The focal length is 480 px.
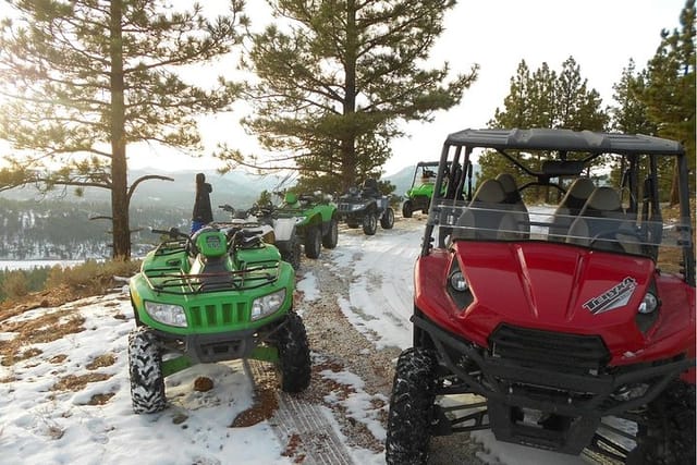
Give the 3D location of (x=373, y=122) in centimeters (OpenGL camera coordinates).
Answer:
(76, 342, -1498)

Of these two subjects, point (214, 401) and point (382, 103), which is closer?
point (214, 401)

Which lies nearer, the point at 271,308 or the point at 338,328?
the point at 271,308

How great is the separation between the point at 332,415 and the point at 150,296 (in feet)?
5.55

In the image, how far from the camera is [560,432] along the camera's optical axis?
2.44 meters

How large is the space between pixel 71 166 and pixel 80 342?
7.35m

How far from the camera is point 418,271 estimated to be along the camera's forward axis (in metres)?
3.12

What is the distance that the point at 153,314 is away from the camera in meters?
3.71

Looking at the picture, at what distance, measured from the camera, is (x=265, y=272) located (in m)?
4.27

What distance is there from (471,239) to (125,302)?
17.9ft

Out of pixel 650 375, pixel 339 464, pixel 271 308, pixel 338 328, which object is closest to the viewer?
pixel 650 375

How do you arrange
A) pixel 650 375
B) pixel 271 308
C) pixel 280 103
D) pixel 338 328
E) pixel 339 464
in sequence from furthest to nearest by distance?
pixel 280 103
pixel 338 328
pixel 271 308
pixel 339 464
pixel 650 375

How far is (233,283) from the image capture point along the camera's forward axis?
3.94 m

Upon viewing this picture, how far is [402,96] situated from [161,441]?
14307mm

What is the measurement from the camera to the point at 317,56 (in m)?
15.4

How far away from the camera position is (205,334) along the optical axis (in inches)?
142

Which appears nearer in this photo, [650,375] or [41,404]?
[650,375]

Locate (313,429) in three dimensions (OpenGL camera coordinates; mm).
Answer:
(-261, -1452, -3555)

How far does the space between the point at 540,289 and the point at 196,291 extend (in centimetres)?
254

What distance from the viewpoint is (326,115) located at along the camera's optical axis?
15289mm

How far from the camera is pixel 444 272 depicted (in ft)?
10.2

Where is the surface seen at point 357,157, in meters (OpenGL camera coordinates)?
(0.33, 2.67, -17.17)

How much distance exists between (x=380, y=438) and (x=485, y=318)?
56.8 inches
